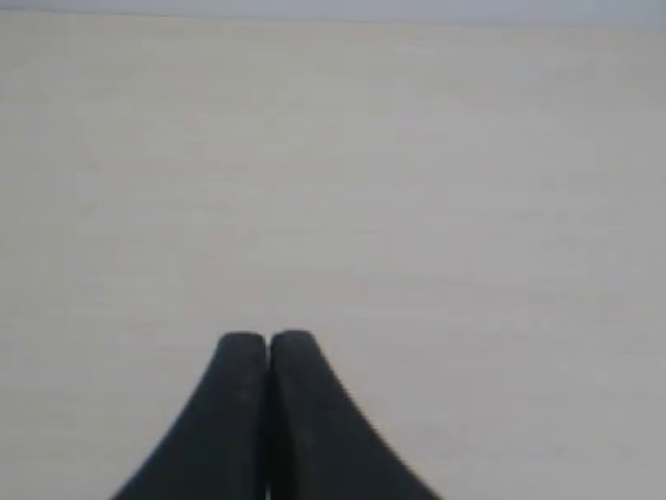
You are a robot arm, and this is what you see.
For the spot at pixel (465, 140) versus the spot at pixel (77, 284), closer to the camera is the spot at pixel (77, 284).
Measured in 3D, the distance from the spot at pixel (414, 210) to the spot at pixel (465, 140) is 94 mm.
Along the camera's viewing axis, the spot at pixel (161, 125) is 504 mm out.
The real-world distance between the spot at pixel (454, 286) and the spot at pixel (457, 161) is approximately 122 mm.
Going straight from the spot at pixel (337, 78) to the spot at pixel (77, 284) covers 278 mm.
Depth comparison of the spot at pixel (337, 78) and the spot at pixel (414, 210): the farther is the spot at pixel (337, 78).
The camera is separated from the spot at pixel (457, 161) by 515 mm.
